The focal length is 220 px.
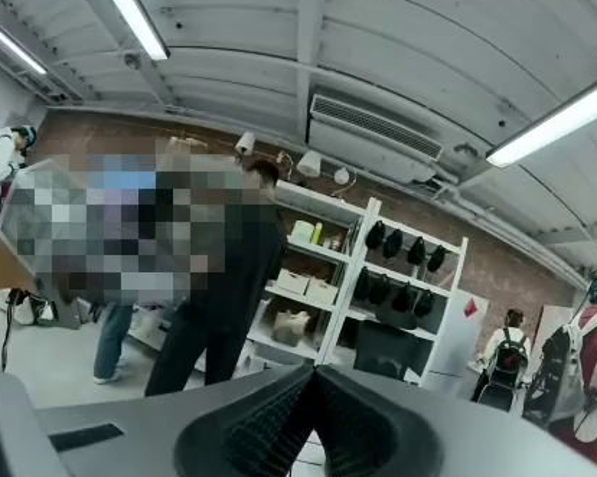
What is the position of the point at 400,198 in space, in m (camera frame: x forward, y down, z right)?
(2.588, -0.531, 1.271)

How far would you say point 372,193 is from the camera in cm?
259.4

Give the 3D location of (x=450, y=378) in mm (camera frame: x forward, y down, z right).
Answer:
(1698, 1445, 1592)

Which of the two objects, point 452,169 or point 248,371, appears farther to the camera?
point 452,169

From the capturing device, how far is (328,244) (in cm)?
205.7

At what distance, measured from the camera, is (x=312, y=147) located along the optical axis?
252.3 cm

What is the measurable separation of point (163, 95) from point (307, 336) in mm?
3698

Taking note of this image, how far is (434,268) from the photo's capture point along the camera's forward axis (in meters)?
1.735

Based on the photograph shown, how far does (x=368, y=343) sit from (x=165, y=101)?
3.980 m

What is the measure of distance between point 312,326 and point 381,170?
1.937 m

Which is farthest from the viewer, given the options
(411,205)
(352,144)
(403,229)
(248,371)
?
(411,205)

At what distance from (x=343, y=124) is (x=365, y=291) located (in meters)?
1.601

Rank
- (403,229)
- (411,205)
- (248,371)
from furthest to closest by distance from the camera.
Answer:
(411,205) → (403,229) → (248,371)

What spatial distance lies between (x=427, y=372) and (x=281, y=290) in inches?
62.74

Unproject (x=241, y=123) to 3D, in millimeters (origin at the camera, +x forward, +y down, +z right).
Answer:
(2645, -1475, -732)

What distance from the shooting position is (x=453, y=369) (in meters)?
1.698

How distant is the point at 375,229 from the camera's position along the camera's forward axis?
1.750m

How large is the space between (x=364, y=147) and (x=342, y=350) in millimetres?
2026

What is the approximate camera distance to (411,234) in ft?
5.960

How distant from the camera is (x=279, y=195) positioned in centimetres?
222.6

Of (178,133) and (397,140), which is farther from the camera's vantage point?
(178,133)

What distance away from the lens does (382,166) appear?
2318 mm
